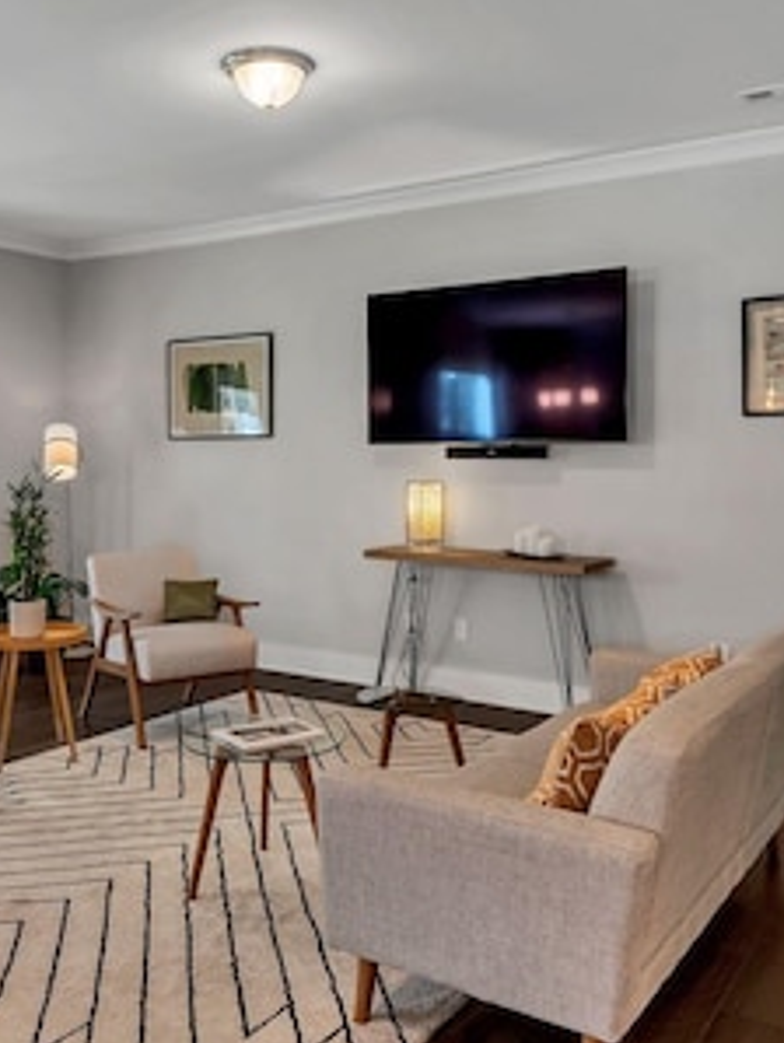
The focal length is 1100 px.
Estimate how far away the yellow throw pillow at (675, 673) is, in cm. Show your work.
Opposite edges: (638, 689), (720, 645)
Actual size: about 23.9 cm
Apparent size = sqrt((720 - 638)^2 + (689 - 645)^2) = 93 px
Distance from the camera = focal length * actual size / apparent size = 1100 * 23.9 / 93 = 282.7 cm
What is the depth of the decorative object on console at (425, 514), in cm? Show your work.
Opposite edges: (426, 478), (426, 549)
Actual size: about 35.8 cm
Apparent size = 549 - 478 = 71 px
Distance from the camera = focal length * actual size / apparent size = 1100 * 35.8 / 71 = 554.6 cm
